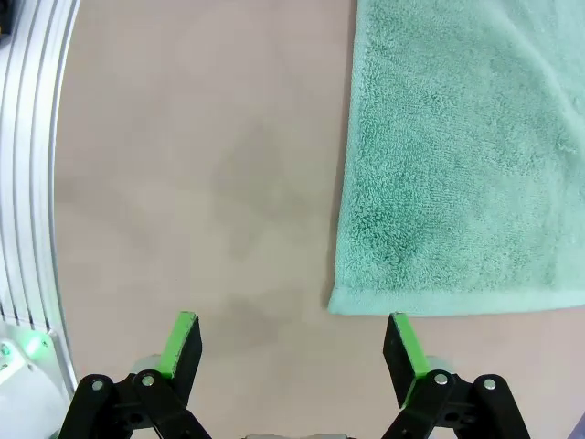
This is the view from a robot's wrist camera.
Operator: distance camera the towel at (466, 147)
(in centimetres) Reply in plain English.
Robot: The distance between the lens and the towel at (466, 147) is 17.6 cm.
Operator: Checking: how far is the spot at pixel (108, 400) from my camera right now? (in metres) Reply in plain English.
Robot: The spot at pixel (108, 400) lies at roughly 0.077 m from the camera.
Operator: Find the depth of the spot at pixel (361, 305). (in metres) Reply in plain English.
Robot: From the lens, the spot at pixel (361, 305) is about 0.192 m away.
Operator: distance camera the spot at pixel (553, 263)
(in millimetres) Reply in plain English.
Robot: Seen from the camera, the spot at pixel (553, 263) lies at a depth of 201 mm.
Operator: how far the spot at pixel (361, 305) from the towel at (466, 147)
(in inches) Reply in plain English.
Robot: The real-world distance between the spot at pixel (361, 305) and the towel at (466, 147) is approximately 4.5 in.
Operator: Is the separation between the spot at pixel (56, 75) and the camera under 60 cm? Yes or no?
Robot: yes
